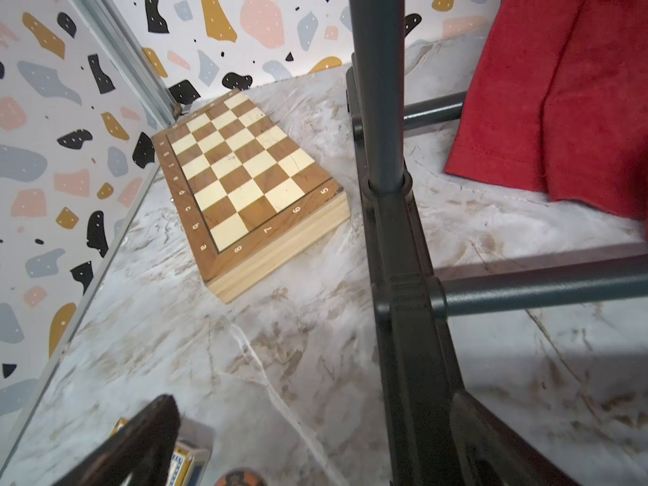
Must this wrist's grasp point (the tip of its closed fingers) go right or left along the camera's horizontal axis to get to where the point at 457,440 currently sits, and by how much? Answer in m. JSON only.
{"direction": "right", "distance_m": 0.048}

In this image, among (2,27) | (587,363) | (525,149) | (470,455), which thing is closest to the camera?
(470,455)

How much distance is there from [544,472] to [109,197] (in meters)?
0.491

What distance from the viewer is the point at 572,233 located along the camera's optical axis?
0.589ft

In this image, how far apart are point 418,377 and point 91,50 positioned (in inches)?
20.84

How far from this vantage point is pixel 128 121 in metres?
0.418

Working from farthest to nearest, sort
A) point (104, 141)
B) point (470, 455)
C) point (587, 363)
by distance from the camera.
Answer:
point (104, 141), point (587, 363), point (470, 455)

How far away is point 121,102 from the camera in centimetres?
40.9

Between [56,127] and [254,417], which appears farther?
[56,127]

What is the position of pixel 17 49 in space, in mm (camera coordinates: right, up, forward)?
(-342, 202, 298)

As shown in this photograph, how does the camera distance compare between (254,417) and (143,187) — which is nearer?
(254,417)

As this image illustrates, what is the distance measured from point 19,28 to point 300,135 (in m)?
0.335

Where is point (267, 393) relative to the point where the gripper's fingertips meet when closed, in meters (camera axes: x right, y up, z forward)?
(-0.031, -0.031, 0.067)

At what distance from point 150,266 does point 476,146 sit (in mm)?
292

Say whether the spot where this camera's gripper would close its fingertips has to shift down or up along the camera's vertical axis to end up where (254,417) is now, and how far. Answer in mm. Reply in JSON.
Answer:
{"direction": "down", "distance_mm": 42}

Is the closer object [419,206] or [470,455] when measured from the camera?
[470,455]

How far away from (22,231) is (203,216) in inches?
9.19

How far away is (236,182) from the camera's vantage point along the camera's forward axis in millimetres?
235

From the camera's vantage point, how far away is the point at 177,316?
0.204m

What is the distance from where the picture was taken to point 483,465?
80 mm

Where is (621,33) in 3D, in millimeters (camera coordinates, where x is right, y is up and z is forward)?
(198, 131, 196)

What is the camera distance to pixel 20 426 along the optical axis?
185 mm

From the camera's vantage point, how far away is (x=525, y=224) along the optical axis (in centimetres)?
19.0

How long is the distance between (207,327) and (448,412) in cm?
16.0

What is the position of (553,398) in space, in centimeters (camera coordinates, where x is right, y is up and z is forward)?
(11.1, -7.1, 13.4)

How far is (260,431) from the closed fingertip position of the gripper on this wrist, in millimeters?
80

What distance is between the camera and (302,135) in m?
0.306
